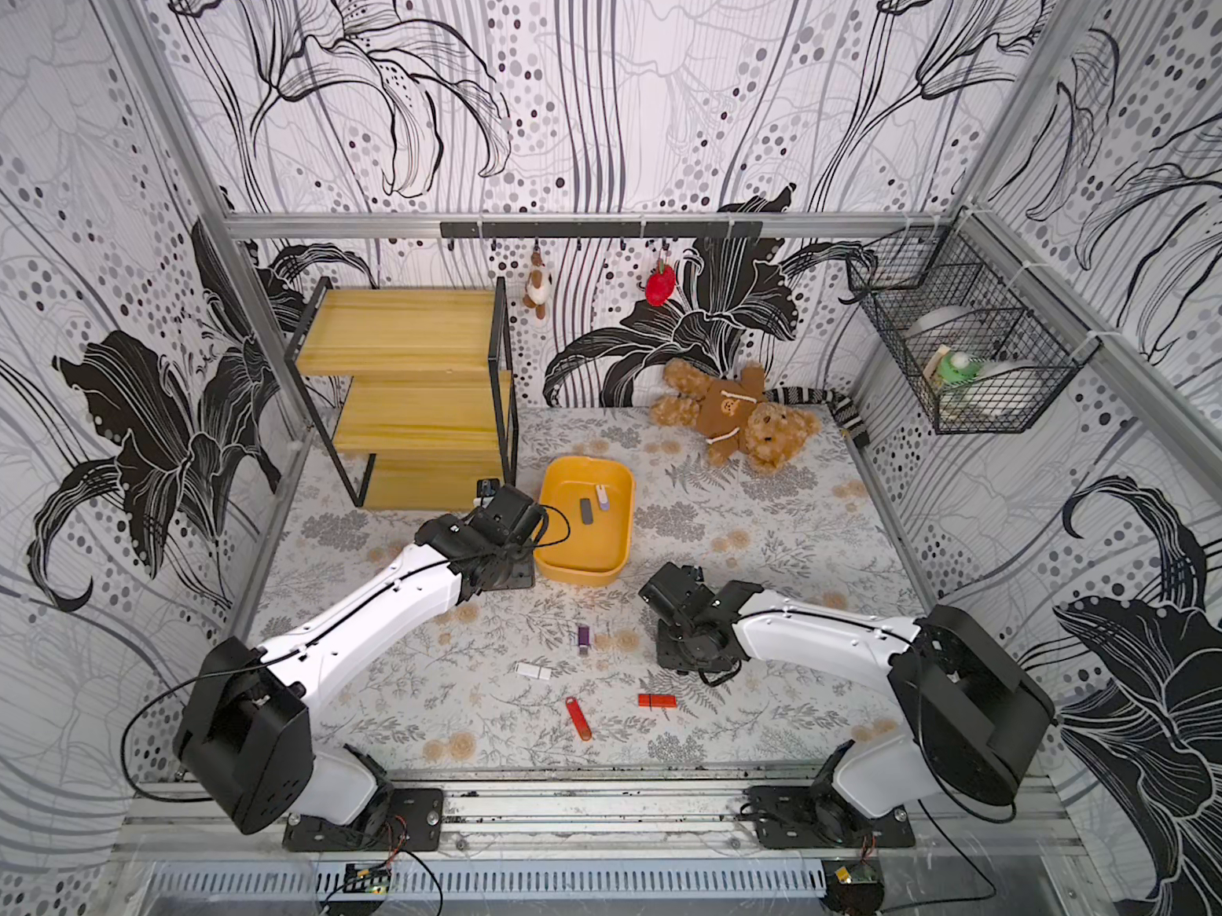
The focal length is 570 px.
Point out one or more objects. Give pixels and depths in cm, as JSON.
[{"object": "small hanging plush toy", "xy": [537, 285], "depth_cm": 94.7}, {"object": "red hanging strawberry toy", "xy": [659, 285], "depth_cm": 96.1}, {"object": "striped plush tail", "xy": [845, 412], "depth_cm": 123.5}, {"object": "wooden shelf black frame", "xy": [431, 380], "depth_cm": 106.1}, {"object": "brown teddy bear", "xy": [734, 415], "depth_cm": 111.7}]
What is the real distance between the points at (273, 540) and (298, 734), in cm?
71.0
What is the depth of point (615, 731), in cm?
82.9
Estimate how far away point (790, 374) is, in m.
1.216
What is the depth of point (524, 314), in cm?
109.9
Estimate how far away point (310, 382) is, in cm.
121.5
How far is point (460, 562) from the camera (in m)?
0.563
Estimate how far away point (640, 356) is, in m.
1.184
